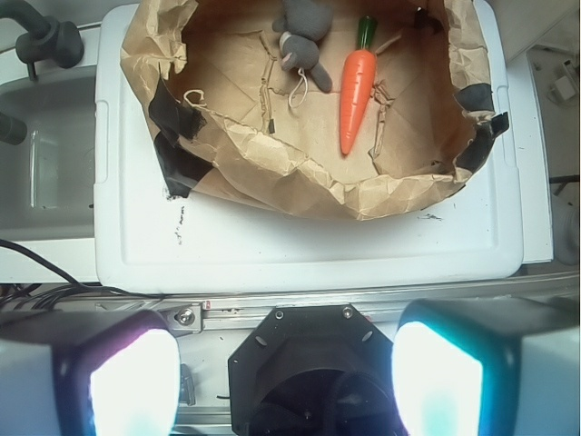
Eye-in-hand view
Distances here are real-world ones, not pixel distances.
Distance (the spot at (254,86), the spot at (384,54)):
12.6 centimetres
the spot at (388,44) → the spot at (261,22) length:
12.2 centimetres
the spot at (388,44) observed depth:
27.0 centimetres
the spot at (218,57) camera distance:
27.8 centimetres
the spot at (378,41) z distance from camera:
27.4 centimetres
